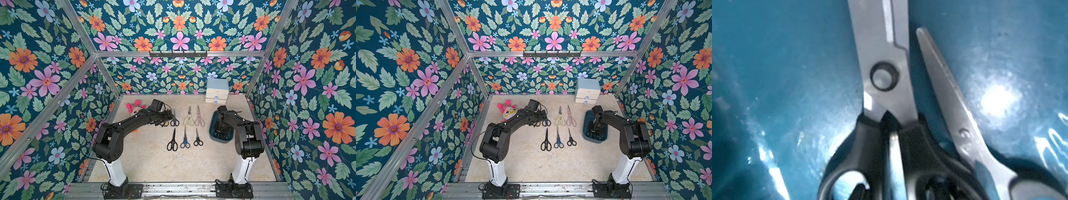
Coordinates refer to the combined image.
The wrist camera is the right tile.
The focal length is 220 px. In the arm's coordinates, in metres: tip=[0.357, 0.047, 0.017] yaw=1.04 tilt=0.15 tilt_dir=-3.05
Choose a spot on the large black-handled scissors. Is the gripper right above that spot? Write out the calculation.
Large black-handled scissors: pixel (875, 12)
Where the gripper would land: (889, 197)
Gap right in the picture ~ -0.004 m
Gap up in the picture ~ 0.072 m
Picture right, in the arm's axes = (cos(yaw), sin(yaw)) = (cos(1.04), sin(1.04)) = (0.506, 0.862)
Picture up, in the arm's axes = (-sin(yaw), cos(yaw)) = (-0.862, 0.506)
Move = gap right * picture right + gap up * picture up = -0.004 * (0.506, 0.862) + 0.072 * (-0.862, 0.506) = (-0.064, 0.033) m
New position = tip + move = (0.357, 0.047) + (-0.064, 0.033) = (0.293, 0.080) m
Length of the move = sqrt((-0.064)**2 + 0.033**2) = 0.072 m
Lined up (within 0.02 m)? 0.072 >= 0.02, so no
